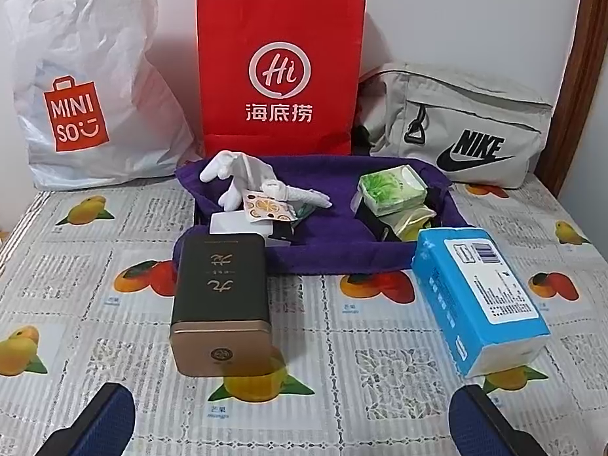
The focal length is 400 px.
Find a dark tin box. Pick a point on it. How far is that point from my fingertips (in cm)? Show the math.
Where the fingertips would meet: at (291, 380), depth ≈ 13.1 cm
Dark tin box: at (222, 306), depth ≈ 31.6 cm
Ahead = object depth − fingertip depth = 31.6 − 13.1 = 18.5 cm
Right of the fingertips ≈ -5.5 cm
Down from the fingertips ≈ -1.0 cm
Straight-line distance = √(ahead² + right² + down²) = √(18.5² + (-5.5)² + (-1.0)²) = 19.3 cm
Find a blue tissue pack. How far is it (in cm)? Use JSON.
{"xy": [479, 303], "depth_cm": 34.1}
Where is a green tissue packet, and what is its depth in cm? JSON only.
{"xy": [391, 193], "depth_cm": 47.8}
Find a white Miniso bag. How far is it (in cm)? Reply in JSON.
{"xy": [90, 82], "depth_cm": 41.1}
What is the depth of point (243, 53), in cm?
48.9
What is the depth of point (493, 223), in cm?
54.9
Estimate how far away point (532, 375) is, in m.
0.352
